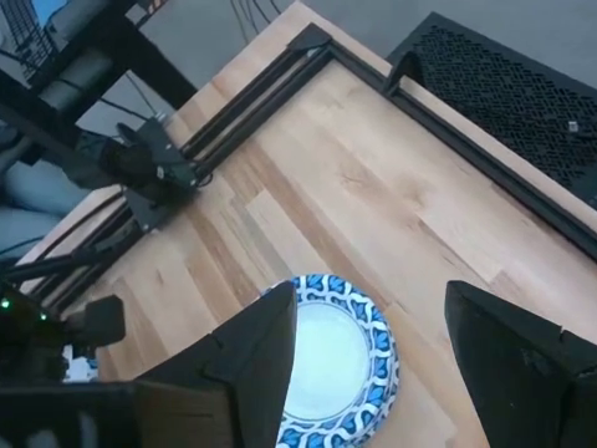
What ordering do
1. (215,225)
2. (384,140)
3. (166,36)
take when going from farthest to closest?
(166,36), (215,225), (384,140)

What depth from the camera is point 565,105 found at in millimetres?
735

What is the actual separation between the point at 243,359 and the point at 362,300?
38.7cm

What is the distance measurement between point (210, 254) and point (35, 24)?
0.704m

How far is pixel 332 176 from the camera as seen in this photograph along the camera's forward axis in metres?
0.585

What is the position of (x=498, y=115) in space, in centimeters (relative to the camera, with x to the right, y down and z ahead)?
(40.7, -22.2, 79.0)

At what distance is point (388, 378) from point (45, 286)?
630mm

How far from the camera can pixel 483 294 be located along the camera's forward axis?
0.297 feet

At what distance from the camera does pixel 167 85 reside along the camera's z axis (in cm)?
97.5

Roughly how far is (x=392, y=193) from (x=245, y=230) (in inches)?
8.91

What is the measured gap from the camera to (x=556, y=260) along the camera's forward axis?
0.421m

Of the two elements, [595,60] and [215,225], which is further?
[595,60]

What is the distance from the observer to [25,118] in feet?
1.645

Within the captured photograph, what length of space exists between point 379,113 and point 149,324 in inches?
18.45

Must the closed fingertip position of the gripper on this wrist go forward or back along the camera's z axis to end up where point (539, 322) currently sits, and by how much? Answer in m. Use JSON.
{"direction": "back", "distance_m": 0.033}

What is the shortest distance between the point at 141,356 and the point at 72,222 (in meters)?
0.327

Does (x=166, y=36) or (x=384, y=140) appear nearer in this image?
(x=384, y=140)

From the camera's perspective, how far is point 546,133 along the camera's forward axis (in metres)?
0.733

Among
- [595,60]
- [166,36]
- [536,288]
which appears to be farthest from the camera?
[166,36]

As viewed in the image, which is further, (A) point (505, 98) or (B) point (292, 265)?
(A) point (505, 98)

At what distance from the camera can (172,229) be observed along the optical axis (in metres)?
0.683

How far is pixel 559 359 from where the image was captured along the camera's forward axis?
60 millimetres

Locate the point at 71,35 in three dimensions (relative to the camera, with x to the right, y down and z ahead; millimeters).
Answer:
(-438, -365, 816)

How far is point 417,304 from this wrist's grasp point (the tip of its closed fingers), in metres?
0.390

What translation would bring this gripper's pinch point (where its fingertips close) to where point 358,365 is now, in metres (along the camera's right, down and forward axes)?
(0.049, 0.139, 0.341)

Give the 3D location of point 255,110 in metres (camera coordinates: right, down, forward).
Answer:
(-0.069, -0.189, 0.679)

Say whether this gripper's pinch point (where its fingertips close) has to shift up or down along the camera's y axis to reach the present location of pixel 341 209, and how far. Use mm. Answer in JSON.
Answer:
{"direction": "up", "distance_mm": 39}
